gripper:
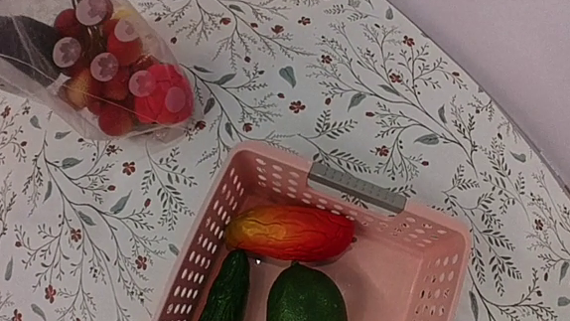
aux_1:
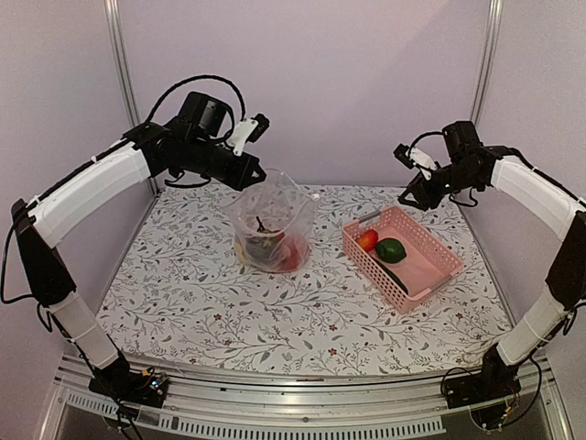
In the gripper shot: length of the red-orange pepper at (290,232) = 11.2 centimetres.
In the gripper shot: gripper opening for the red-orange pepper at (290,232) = 4.7 centimetres.
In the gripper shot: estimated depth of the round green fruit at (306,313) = 24.6 centimetres.
